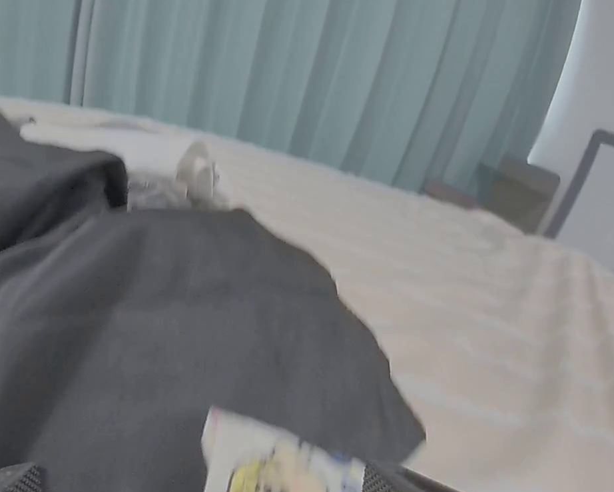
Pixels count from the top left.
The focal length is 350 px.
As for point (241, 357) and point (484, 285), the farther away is point (484, 285).
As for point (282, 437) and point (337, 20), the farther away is point (337, 20).
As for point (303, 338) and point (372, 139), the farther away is point (372, 139).
